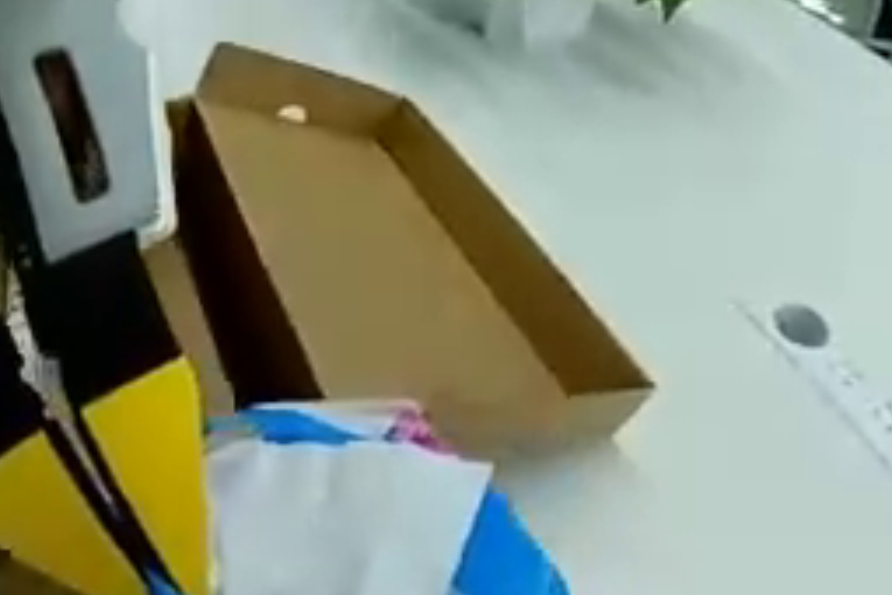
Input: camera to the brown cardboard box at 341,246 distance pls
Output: 36.8 cm from the camera.
